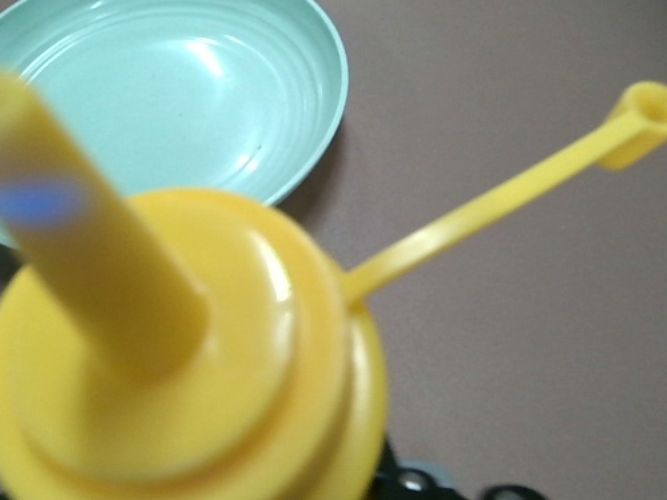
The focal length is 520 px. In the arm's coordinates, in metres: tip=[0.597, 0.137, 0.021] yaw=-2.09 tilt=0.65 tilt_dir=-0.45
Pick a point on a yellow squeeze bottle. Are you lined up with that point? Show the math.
Yellow squeeze bottle: pixel (182, 377)
Spot straight below the gripper: (251, 428)
Error right in the picture ≈ 0.008 m, ignoring height (the point only appears left of the landing spot because of the viewpoint)
Error up in the picture ≈ -0.017 m, ignoring height (the point only appears above the landing spot because of the viewpoint)
Picture right, in the arm's axes = (cos(yaw), sin(yaw)) = (cos(-2.09), sin(-2.09)) = (-0.496, -0.868)
Picture up, in the arm's axes = (-sin(yaw), cos(yaw)) = (0.868, -0.496)
Move = error right × picture right + error up × picture up = 0.008 × (-0.496, -0.868) + (-0.017) × (0.868, -0.496) = (-0.019, 0.001) m
Goal = tip + move = (0.597, 0.137) + (-0.019, 0.001) = (0.578, 0.138) m
Distance to move = √((-0.019)² + 0.001²) = 0.019 m
Lined up (within 0.02 m)? 0.019 < 0.02, so yes
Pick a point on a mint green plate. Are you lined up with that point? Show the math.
Mint green plate: pixel (194, 71)
Spot straight below the gripper: (251, 428)
Error right in the picture ≈ -0.037 m
Error up in the picture ≈ 0.187 m
Picture right, in the arm's axes = (cos(yaw), sin(yaw)) = (cos(-2.09), sin(-2.09)) = (-0.496, -0.868)
Picture up, in the arm's axes = (-sin(yaw), cos(yaw)) = (0.868, -0.496)
Move = error right × picture right + error up × picture up = -0.037 × (-0.496, -0.868) + 0.187 × (0.868, -0.496) = (0.181, -0.061) m
Goal = tip + move = (0.597, 0.137) + (0.181, -0.061) = (0.778, 0.076) m
Distance to move = √(0.181² + (-0.061)²) = 0.191 m
Lined up (within 0.02 m)? 0.191 ≥ 0.02, so no
